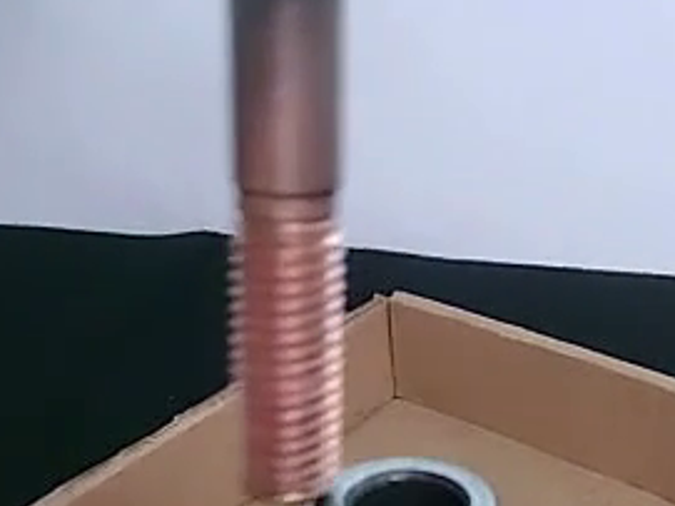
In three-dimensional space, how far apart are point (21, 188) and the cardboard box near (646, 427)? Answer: 385 millimetres
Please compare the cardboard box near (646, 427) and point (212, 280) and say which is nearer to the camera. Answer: The cardboard box near (646, 427) is nearer the lens.
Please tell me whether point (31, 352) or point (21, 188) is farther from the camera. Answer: Farther: point (21, 188)
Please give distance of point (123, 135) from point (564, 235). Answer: ~227 millimetres
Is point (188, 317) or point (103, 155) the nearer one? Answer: Point (188, 317) is in front.
